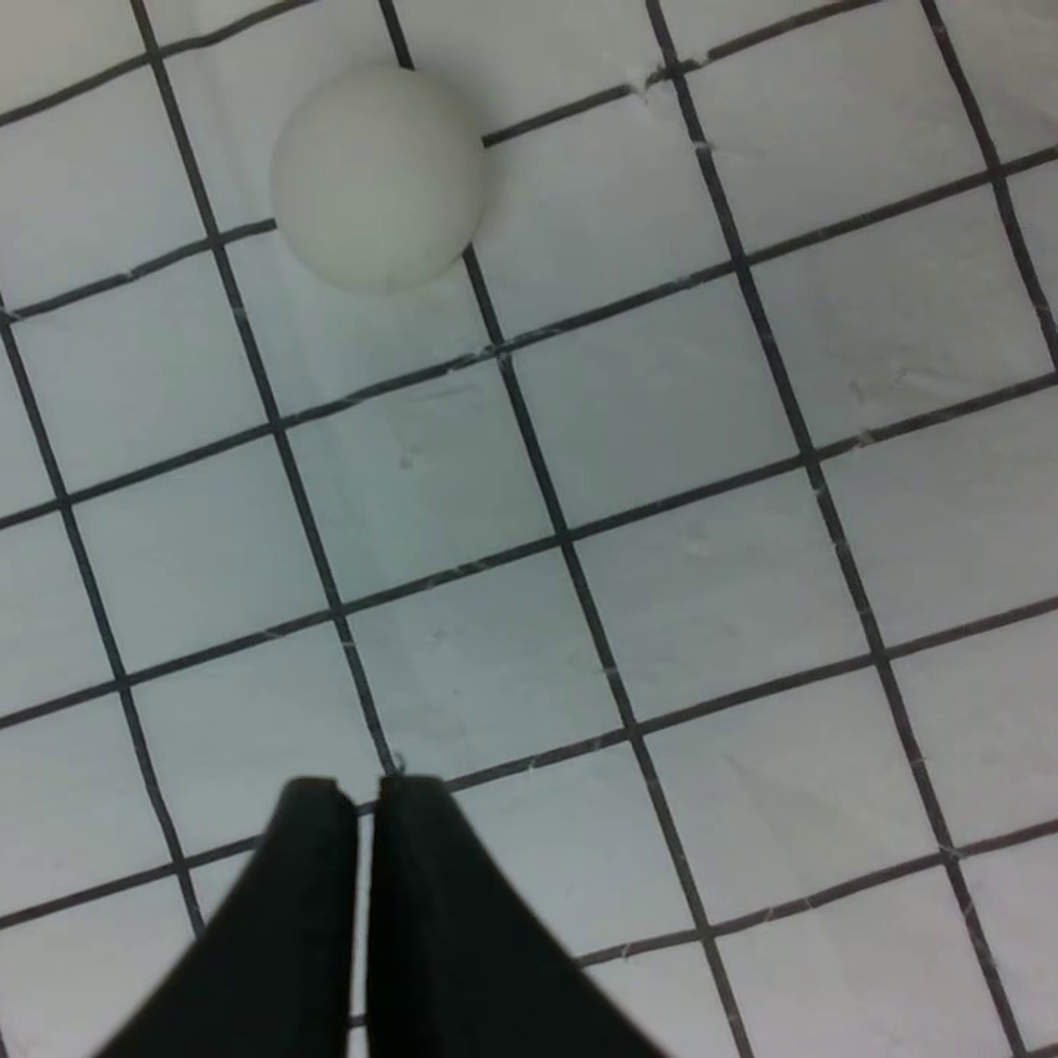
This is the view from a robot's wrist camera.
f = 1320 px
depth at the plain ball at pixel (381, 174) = 24.1 cm
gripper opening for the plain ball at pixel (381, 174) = 4.0 cm
